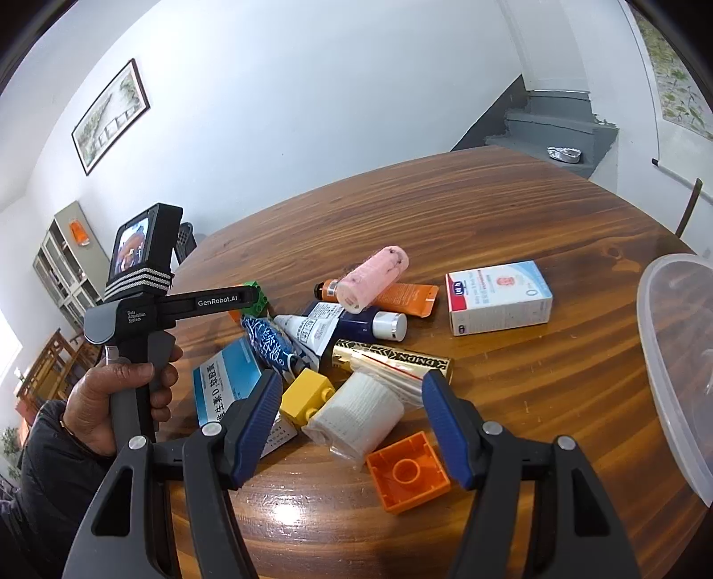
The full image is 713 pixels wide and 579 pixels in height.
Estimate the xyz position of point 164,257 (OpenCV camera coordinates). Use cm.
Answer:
(-14.6, -3.7, 17.7)

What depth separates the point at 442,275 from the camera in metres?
0.243

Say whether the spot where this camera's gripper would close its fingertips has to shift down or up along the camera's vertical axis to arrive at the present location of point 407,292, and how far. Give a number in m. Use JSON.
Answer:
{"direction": "up", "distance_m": 0.047}

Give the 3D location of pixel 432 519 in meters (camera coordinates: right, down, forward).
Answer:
(0.040, 0.104, 0.099)

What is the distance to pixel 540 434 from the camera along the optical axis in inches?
4.30

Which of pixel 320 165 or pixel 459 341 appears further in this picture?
pixel 320 165

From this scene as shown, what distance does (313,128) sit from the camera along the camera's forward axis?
1528mm

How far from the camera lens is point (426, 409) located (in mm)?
105

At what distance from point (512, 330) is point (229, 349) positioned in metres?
0.232

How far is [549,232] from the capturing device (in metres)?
0.237

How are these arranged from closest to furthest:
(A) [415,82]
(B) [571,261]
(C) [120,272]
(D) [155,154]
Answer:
(C) [120,272] → (B) [571,261] → (A) [415,82] → (D) [155,154]

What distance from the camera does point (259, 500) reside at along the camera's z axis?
0.431ft

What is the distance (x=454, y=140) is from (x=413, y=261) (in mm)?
1782

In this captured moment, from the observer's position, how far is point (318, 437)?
139 millimetres

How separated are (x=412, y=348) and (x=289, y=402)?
0.092m

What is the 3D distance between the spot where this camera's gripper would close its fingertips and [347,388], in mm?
15

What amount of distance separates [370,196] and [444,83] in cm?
157.3

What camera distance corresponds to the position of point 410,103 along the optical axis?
4.592 ft

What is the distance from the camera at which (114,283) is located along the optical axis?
161 mm

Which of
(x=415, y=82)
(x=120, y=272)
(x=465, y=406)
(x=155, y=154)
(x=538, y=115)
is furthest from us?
(x=155, y=154)

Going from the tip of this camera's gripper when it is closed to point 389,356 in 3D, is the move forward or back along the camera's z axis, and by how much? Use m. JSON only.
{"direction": "forward", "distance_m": 0.033}

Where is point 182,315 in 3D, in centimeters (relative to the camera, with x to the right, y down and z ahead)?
(-12.7, 0.7, 18.1)

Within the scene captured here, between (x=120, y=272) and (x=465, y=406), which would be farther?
(x=120, y=272)

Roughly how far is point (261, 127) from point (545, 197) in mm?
1830

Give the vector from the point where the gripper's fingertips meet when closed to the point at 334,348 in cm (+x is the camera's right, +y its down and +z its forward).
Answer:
(-1.2, -0.7, 6.0)

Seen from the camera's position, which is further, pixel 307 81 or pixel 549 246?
pixel 307 81

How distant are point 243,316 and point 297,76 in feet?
6.025
